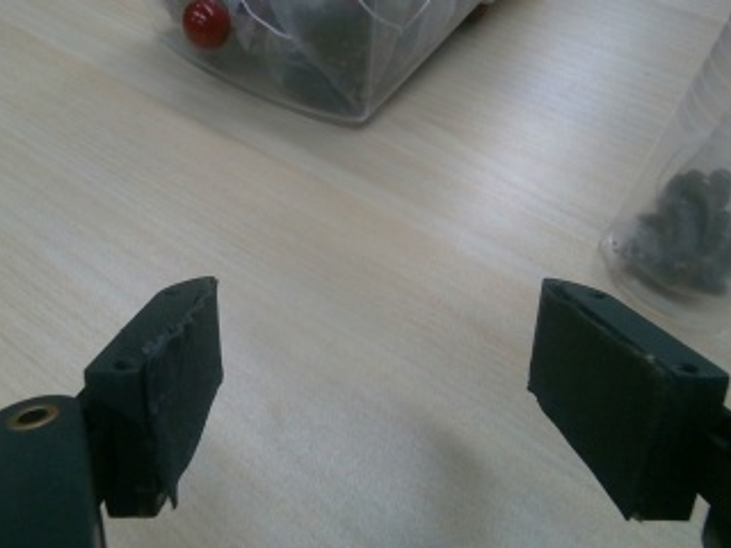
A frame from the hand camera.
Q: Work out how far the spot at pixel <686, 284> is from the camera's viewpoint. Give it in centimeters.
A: approx. 15.9 centimeters
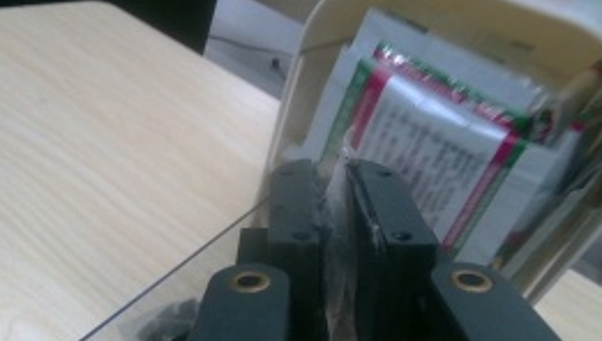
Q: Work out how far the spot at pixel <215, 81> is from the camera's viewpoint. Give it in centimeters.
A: approx. 52.0 centimeters
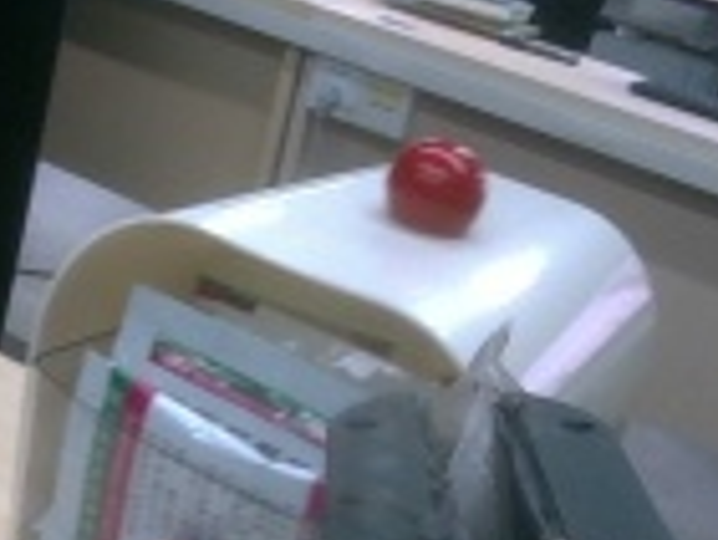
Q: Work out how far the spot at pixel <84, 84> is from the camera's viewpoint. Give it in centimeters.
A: approx. 188.8 centimeters
